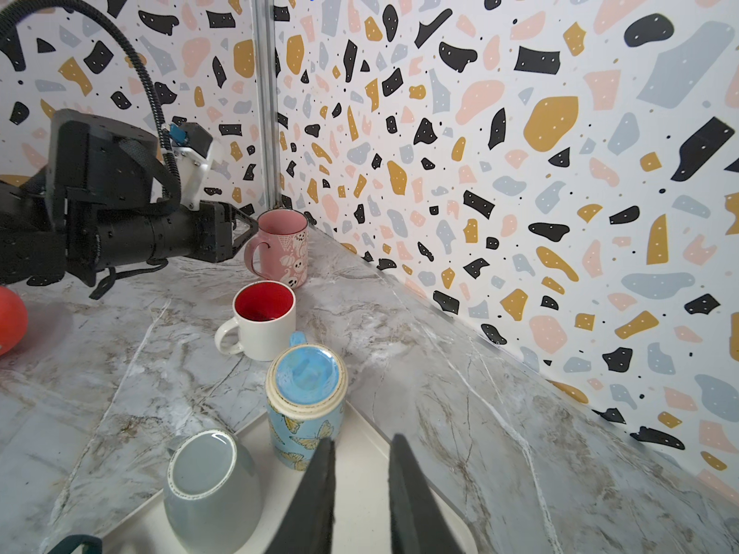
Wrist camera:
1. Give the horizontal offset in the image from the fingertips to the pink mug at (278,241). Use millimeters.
left 142
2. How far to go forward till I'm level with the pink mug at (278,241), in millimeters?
414
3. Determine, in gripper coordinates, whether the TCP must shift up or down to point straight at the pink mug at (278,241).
down
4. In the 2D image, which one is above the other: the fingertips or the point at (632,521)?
the fingertips
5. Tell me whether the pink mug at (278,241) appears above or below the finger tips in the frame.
above
